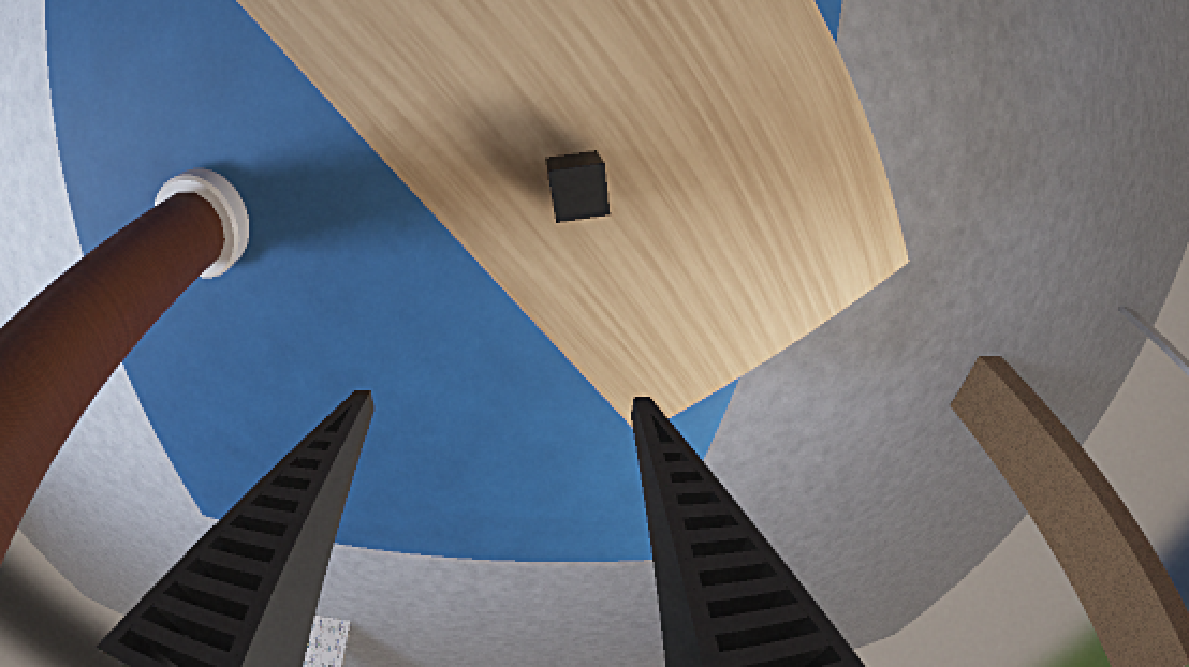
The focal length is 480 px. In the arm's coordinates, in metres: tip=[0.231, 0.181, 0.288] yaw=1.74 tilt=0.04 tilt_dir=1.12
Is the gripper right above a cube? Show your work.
Cube: pixel (578, 185)
Where the gripper would land: (512, 182)
Gap right in the picture ≈ 0.042 m
Gap up in the picture ≈ 0.009 m
Picture right, in the arm's axes = (cos(yaw), sin(yaw)) = (cos(1.74), sin(1.74)) = (-0.168, 0.986)
Picture up, in the arm's axes = (-sin(yaw), cos(yaw)) = (-0.986, -0.168)
Move = gap right * picture right + gap up * picture up = 0.042 * (-0.168, 0.986) + 0.009 * (-0.986, -0.168) = (-0.016, 0.040) m
New position = tip + move = (0.231, 0.181) + (-0.016, 0.040) = (0.215, 0.221) m
Length of the move = sqrt((-0.016)^2 + 0.040^2) = 0.043 m
Lined up (within 0.02 m)? 0.043 >= 0.02, so no
